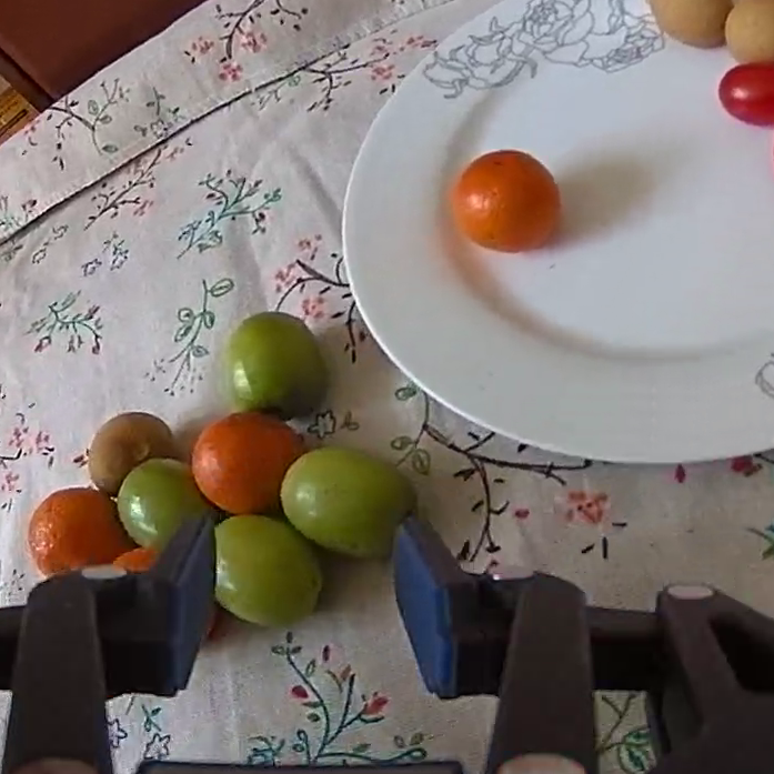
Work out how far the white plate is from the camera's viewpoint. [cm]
18.6 cm or so.
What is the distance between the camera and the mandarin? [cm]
I'd estimate 21.7 cm.
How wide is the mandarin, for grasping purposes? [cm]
About 3.2 cm across.
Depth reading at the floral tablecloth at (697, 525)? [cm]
Looks like 16.9 cm.
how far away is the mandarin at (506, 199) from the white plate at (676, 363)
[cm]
Close to 6.4 cm.
